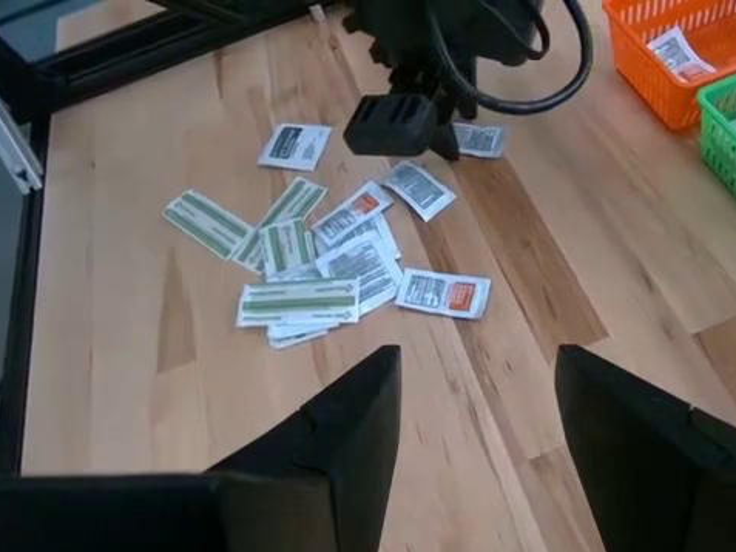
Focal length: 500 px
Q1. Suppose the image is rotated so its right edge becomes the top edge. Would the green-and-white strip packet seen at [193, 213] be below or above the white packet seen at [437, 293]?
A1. below

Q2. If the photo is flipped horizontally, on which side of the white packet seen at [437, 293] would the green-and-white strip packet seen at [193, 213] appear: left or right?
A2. right

